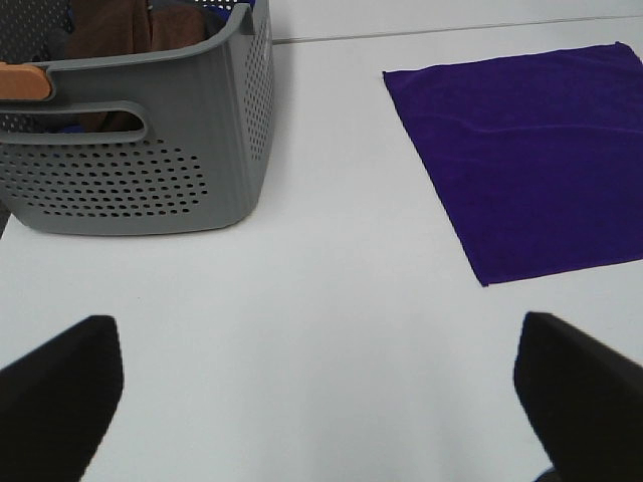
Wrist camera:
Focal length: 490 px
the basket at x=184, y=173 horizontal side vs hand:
Left.
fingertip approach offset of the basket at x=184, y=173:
28.7 centimeters.
